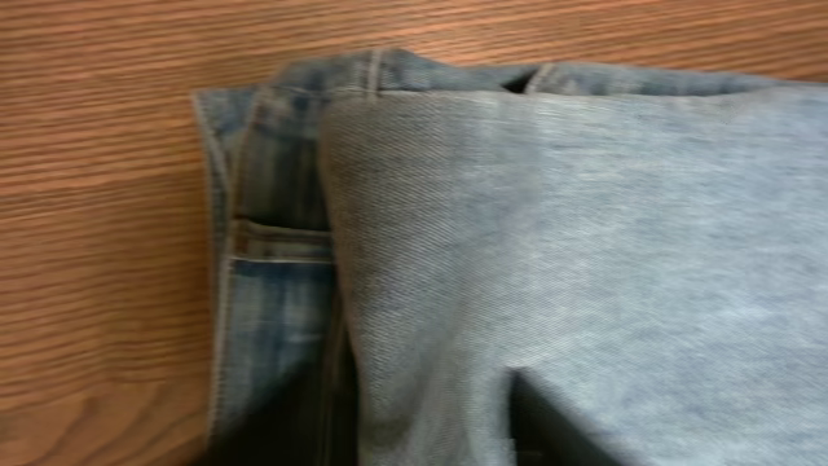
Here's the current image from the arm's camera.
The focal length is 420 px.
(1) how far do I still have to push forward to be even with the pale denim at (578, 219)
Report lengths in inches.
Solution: 4.1 in
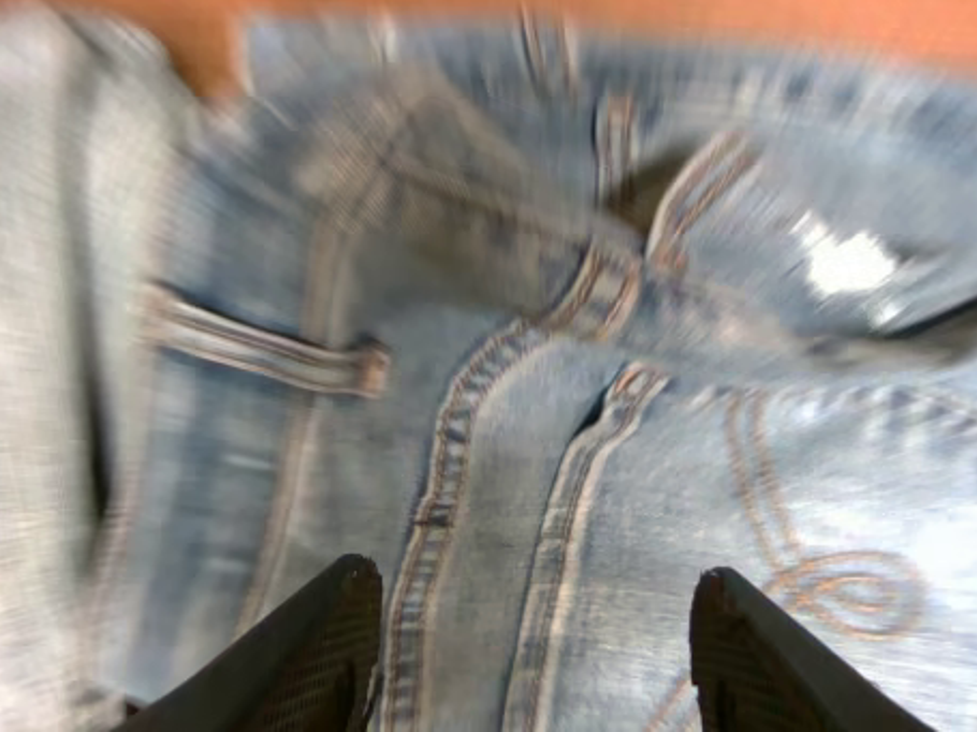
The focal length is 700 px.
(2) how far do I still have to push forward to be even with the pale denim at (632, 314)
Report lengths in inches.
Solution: 4.7 in
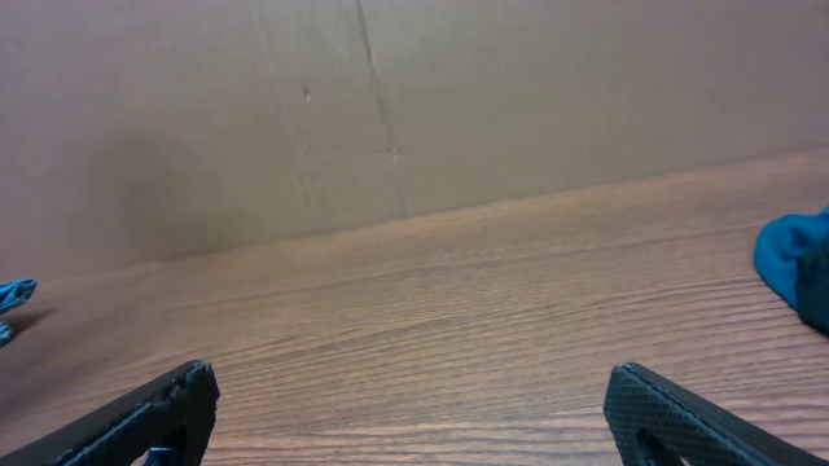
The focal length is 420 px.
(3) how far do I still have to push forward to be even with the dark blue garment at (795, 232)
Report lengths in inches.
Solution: 10.4 in
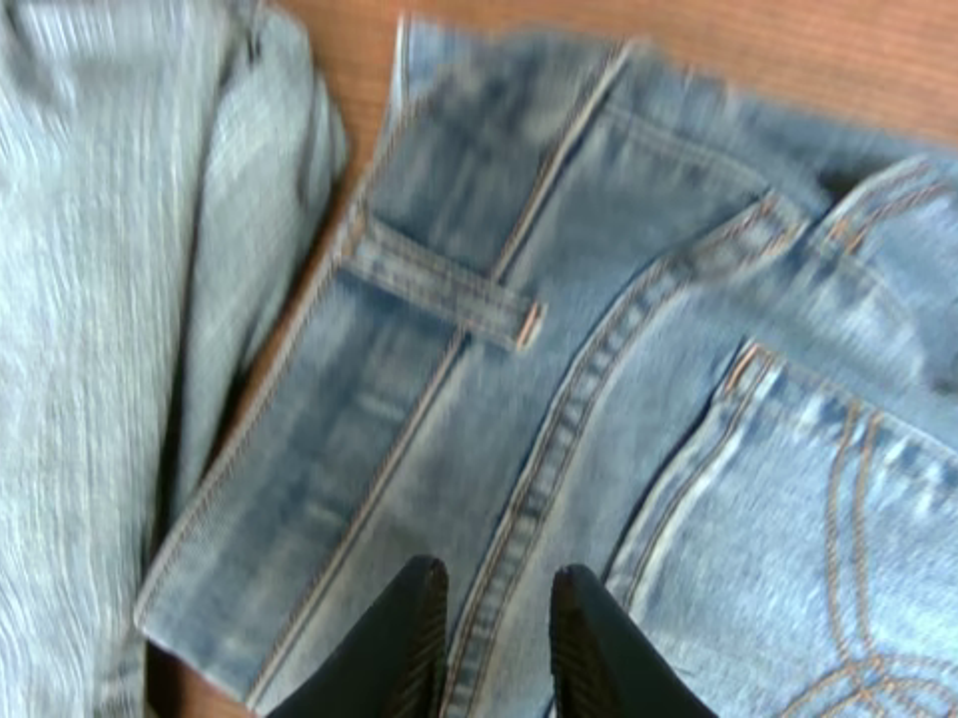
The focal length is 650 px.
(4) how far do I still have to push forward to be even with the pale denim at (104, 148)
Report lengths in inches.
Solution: 3.7 in
